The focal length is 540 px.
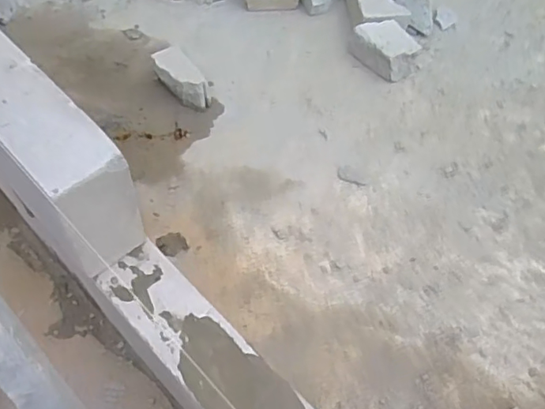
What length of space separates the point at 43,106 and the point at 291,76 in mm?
698

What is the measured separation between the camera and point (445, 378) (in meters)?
0.897

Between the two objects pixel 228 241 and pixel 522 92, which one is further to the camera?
pixel 522 92

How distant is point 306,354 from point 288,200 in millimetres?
308

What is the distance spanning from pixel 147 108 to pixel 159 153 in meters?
0.132

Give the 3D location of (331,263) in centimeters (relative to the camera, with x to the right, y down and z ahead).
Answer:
(10.9, 10.9, 100.9)

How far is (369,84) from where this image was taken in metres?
1.249

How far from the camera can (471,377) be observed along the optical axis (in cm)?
90.1

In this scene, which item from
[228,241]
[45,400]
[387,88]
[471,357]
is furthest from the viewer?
[387,88]

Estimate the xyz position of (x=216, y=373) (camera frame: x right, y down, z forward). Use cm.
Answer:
(-7.1, 21.6, 69.3)

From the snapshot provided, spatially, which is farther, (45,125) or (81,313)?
(81,313)

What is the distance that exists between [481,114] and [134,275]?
2.796 ft

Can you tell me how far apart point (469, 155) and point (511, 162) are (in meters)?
0.085

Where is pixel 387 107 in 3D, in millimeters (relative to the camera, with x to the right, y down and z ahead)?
(255, -215, 1205)

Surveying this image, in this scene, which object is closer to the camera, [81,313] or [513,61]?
[81,313]

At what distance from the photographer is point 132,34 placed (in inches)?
50.70

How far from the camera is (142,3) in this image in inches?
52.52

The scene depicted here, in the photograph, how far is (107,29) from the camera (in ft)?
4.227

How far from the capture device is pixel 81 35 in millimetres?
1278

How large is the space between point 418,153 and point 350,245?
0.280 meters

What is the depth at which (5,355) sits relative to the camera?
1.525ft

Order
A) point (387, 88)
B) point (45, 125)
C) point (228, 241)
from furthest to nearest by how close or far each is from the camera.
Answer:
point (387, 88), point (228, 241), point (45, 125)

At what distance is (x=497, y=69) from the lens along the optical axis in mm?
1285
